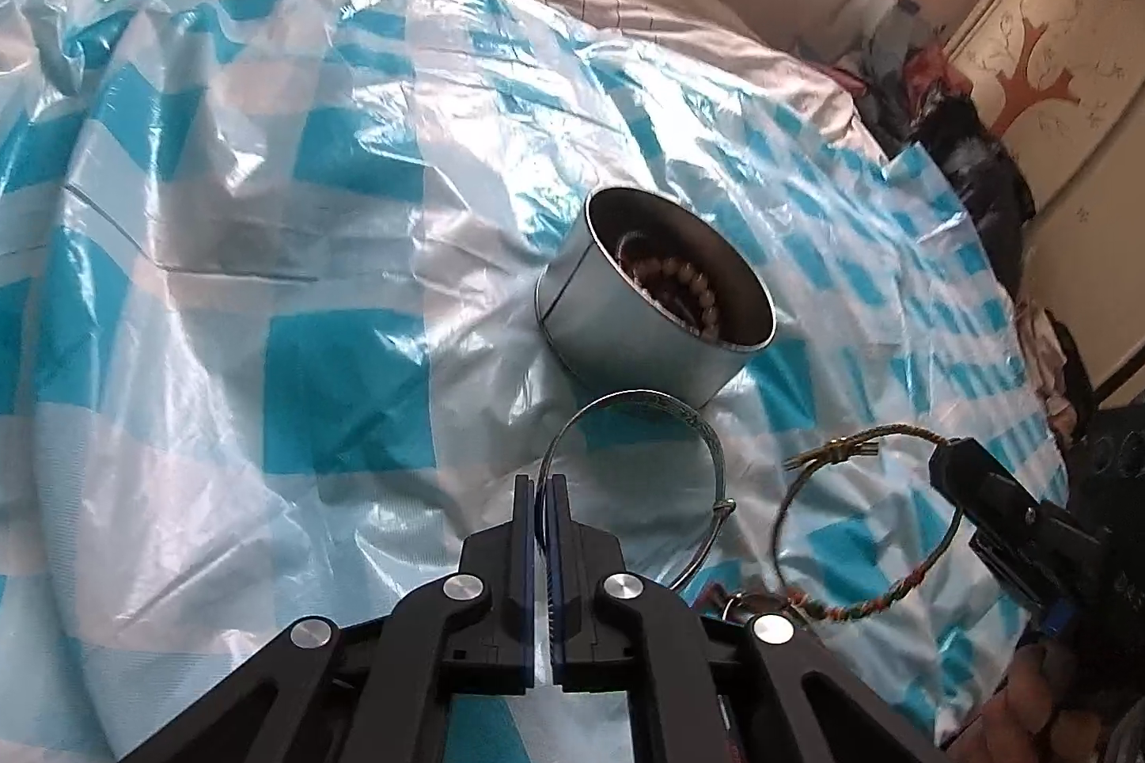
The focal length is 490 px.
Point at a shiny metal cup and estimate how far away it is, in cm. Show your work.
Pixel: (611, 335)
Endpoints: (561, 247), (741, 366)
Span in pixels = sqrt((741 - 561)**2 + (366 - 247)**2) = 216 px
True span ~ 8.4 cm
Distance = focal length * true span / span in pixels = 490 * 8.4 / 216 = 19.1 cm
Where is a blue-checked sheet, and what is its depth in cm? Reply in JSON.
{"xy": [237, 207], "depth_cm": 15.0}
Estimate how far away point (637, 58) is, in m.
0.472
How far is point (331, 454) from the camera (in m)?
0.139
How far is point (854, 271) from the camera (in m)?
0.383
